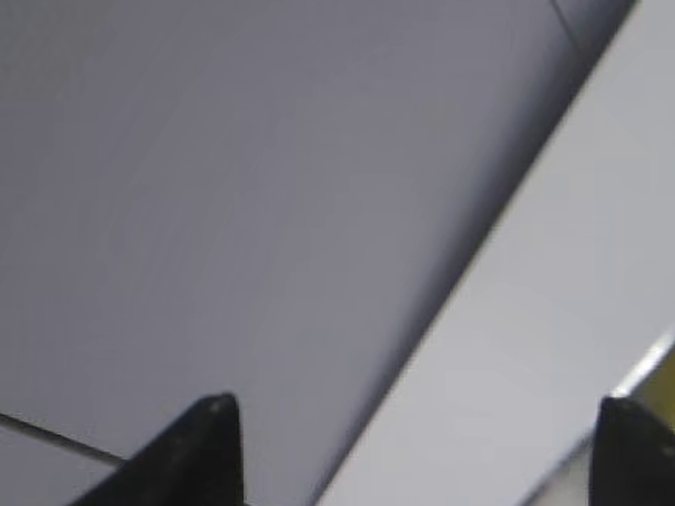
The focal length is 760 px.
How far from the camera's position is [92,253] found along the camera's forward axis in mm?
381

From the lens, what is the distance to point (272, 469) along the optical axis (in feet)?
1.637

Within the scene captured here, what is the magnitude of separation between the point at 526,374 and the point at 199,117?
233mm

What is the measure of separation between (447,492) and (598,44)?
0.384 meters

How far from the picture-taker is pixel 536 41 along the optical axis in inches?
21.31

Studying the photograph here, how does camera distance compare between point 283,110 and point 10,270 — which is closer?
point 10,270

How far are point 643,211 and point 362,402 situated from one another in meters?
0.223

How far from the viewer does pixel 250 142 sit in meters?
0.416

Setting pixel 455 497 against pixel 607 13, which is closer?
pixel 455 497

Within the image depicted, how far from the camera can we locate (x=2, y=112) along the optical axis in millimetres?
338

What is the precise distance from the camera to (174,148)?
0.391 m

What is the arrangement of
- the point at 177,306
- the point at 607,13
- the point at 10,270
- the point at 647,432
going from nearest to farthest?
the point at 647,432 → the point at 10,270 → the point at 177,306 → the point at 607,13

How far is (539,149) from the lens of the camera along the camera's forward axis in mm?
573

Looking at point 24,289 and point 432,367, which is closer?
point 24,289

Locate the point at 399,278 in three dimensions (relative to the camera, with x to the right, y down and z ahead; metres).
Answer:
(0.042, 0.017, 0.517)

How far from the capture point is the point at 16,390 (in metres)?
0.379

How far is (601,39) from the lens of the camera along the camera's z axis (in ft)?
2.018

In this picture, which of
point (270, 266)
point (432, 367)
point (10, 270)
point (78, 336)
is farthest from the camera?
point (432, 367)

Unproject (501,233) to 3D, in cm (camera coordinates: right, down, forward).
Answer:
(10.8, -1.3, 49.4)

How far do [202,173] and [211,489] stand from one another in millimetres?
311

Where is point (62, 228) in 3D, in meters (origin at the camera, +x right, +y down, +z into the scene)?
(-0.127, -0.011, 0.368)

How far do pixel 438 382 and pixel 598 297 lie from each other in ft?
0.366

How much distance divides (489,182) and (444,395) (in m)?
0.170
